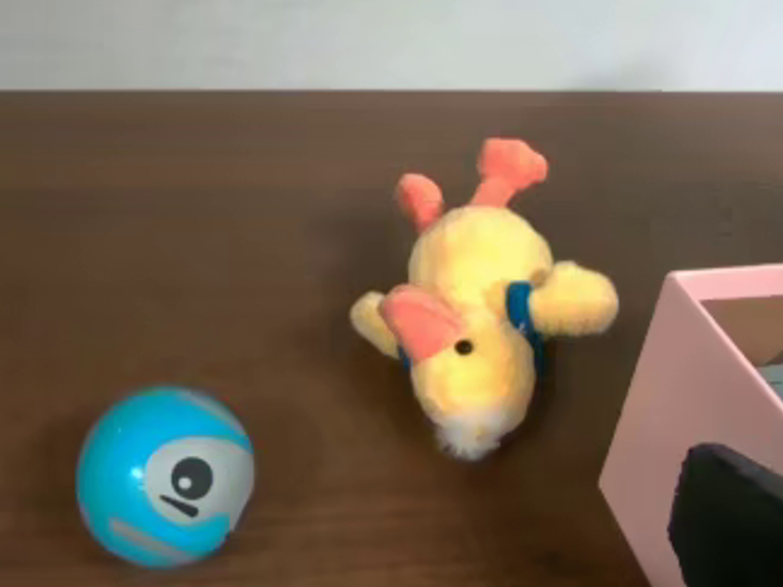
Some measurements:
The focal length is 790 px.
* **the yellow plush duck offset from gripper (L/R) (inches; use signs: + is right):** +3.0
* **forward gap from the jaw tips along the tool axis to the yellow plush duck (inches):** 8.2
* **the blue ball lateral side vs the fingertips:** left
* **the blue ball forward offset from the jaw tips along the tool axis (inches):** 4.3
